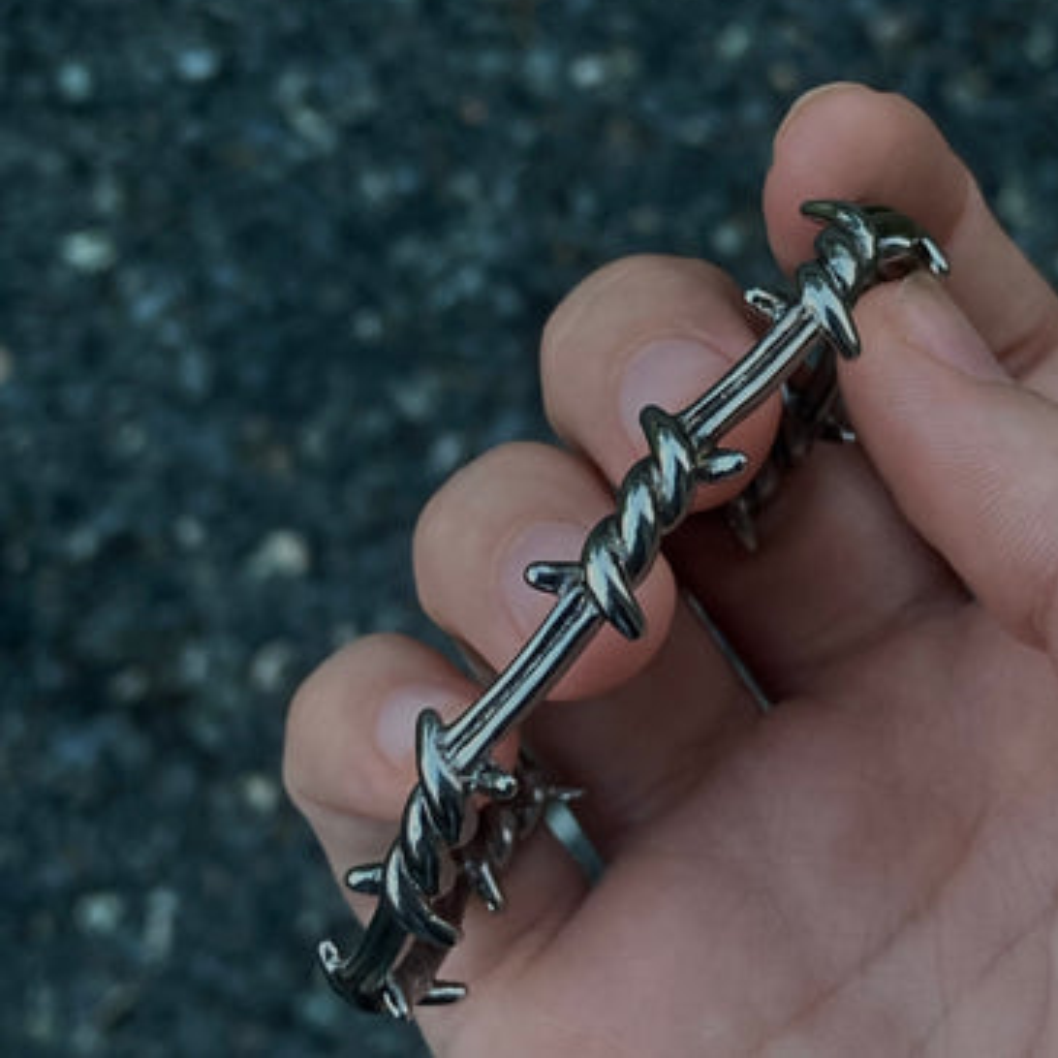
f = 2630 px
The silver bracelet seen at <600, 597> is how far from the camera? ~17.3cm.
